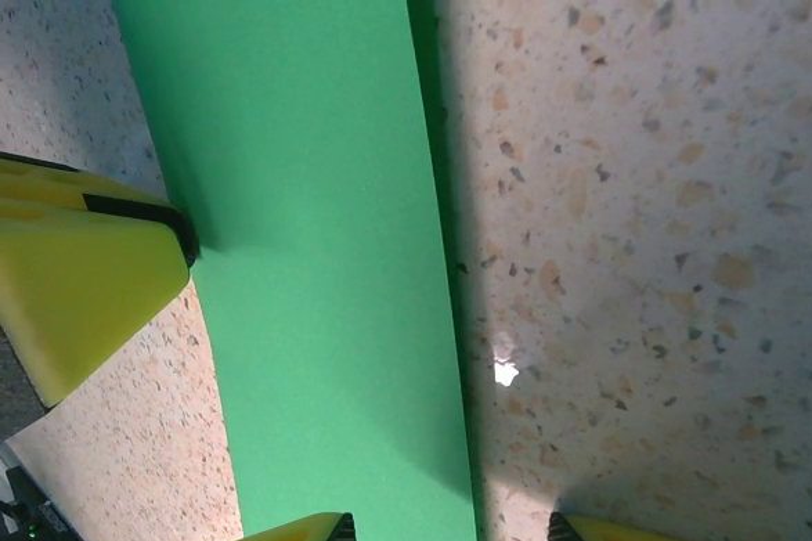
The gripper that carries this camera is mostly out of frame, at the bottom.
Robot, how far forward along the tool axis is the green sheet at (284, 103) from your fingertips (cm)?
4 cm.
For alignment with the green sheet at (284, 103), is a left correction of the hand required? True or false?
True.
